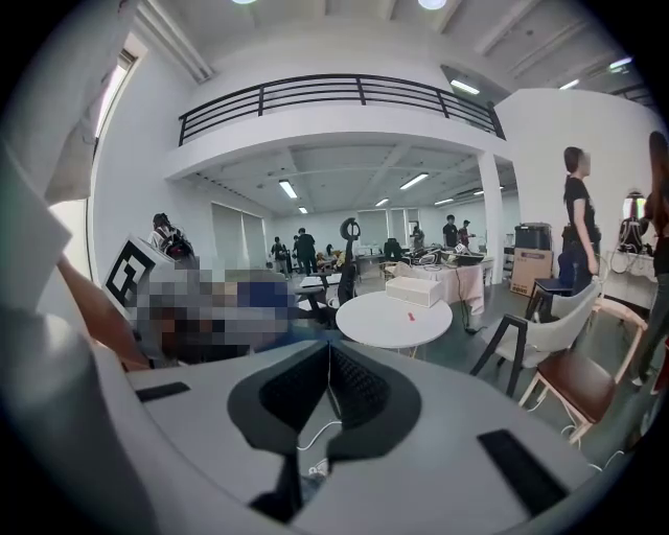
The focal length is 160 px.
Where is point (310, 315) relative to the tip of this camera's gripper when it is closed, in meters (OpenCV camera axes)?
(-0.172, 0.338, 1.095)

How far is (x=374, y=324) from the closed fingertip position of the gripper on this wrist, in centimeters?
52.9

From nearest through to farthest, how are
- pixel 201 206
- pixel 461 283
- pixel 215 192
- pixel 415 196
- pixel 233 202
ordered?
pixel 461 283
pixel 201 206
pixel 215 192
pixel 233 202
pixel 415 196

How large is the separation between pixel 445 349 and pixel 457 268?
73.2cm

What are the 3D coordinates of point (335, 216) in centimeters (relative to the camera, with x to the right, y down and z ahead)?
(4.5, -165.7, 520.7)

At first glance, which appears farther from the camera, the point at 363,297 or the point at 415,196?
the point at 415,196

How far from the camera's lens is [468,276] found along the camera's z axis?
3.793 feet

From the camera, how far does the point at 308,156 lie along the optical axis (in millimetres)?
2539

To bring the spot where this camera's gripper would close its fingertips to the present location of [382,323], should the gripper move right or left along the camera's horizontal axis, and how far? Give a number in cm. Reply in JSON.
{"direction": "right", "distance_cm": 19.4}

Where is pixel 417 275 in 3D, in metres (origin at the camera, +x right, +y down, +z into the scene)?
(0.746, 0.088, 1.302)

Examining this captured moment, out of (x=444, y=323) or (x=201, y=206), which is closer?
(x=444, y=323)

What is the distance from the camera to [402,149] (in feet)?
7.28

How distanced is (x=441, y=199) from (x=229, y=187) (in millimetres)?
6670

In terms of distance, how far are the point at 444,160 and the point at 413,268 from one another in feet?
10.78

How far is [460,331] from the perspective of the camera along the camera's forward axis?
4.157 ft

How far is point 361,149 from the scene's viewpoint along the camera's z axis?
2480mm

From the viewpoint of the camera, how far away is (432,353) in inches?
44.60

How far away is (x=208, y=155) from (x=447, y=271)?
317.3 centimetres

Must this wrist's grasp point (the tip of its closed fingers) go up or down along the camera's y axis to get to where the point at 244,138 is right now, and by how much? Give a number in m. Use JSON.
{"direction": "up", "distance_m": 1.737}

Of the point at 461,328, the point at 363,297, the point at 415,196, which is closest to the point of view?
the point at 363,297

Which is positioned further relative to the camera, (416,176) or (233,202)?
(233,202)

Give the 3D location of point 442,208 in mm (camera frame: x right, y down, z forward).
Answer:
(3959, -2076, 4873)

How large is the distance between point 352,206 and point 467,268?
4442mm

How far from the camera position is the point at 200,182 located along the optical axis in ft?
7.59

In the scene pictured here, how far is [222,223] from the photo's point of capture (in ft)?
10.85

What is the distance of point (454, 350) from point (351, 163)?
355.6 centimetres

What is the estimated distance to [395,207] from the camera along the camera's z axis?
4961 millimetres
